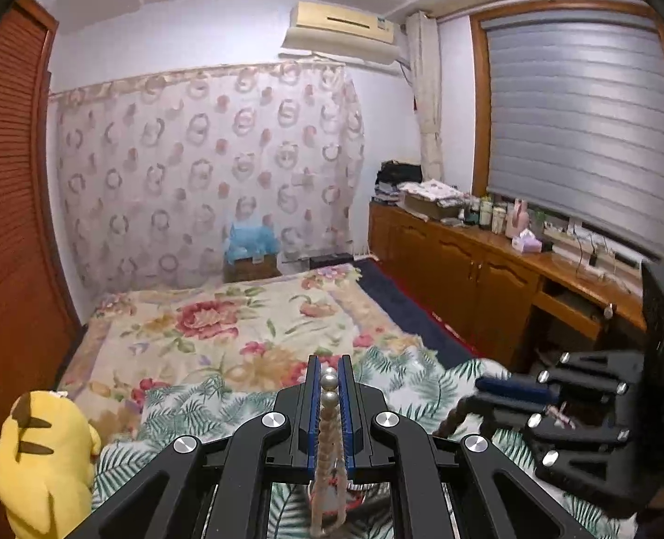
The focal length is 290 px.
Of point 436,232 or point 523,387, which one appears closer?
point 523,387

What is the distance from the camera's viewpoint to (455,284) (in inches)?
62.46

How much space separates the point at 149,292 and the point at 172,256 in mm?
702

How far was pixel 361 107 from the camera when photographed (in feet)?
6.543

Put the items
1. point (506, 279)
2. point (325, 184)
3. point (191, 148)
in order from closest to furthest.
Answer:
point (506, 279), point (191, 148), point (325, 184)

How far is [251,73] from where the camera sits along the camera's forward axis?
1599 mm

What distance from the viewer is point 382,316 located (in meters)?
1.133

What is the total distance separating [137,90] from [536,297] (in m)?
2.625

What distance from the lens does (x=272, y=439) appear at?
0.232 ft

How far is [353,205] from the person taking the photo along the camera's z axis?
228.7cm

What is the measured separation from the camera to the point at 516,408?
5.11 inches

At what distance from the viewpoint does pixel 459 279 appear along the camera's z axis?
1.546 m

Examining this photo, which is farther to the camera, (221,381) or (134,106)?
(134,106)

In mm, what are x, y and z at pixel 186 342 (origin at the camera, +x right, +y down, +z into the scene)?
(-535, 258, 927)

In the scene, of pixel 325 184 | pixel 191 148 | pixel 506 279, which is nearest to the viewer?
pixel 506 279

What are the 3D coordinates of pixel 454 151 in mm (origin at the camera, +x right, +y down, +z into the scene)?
(916, -902, 1898)

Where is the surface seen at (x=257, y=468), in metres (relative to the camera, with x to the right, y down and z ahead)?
(-0.019, 0.050, 0.058)

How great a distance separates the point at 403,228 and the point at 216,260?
53.87 inches

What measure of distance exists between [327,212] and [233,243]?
0.739 metres

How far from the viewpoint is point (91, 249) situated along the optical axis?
1.517 m

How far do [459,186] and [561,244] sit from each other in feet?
2.954

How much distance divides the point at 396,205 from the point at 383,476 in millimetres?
2160
